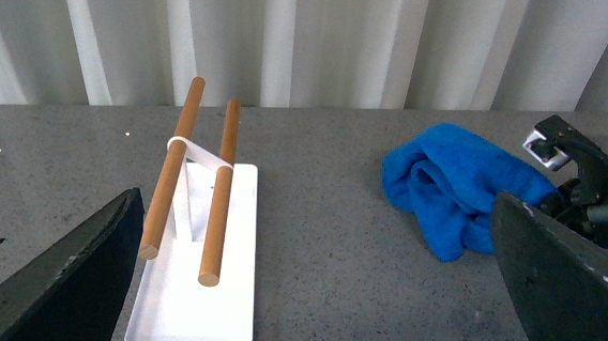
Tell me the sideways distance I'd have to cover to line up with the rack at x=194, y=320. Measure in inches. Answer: Best guess: 3.1 inches to the left.
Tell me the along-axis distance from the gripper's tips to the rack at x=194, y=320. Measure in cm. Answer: About 15.9 centimetres, forward only.
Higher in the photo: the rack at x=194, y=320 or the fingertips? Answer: The fingertips are higher in the photo.
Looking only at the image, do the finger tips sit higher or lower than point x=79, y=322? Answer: In the image, the finger tips appear higher than point x=79, y=322.
